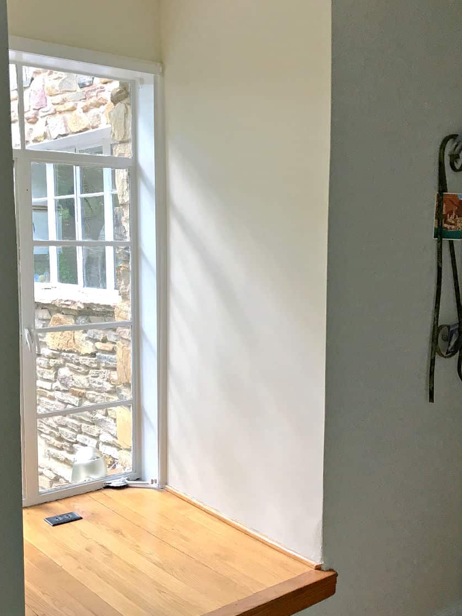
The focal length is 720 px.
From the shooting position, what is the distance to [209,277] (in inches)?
108

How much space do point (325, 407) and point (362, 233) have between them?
1.89ft

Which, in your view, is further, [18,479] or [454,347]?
[454,347]

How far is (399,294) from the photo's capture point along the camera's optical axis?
247cm

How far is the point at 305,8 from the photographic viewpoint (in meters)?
2.25

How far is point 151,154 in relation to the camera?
293 cm

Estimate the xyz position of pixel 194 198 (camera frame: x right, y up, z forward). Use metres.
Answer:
(-0.14, 0.42, 2.78)

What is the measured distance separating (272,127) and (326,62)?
0.30 metres

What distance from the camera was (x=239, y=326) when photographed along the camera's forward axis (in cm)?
260

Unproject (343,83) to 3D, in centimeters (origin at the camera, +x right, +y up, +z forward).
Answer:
(35, 69, 223)

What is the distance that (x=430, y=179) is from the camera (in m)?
2.52

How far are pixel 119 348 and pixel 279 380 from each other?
37.2 inches

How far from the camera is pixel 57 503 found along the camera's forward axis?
288 centimetres

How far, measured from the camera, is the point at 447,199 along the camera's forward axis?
257 centimetres

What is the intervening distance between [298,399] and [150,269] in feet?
3.10

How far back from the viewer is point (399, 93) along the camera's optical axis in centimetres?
238

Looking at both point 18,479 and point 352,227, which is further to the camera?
point 352,227

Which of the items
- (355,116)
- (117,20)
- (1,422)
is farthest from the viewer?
(117,20)

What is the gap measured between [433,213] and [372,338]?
20.5 inches

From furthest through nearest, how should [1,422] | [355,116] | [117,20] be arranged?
[117,20] > [355,116] > [1,422]

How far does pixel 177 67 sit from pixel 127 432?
5.04ft

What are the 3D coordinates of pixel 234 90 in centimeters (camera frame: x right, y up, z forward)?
(1, 77, 255)
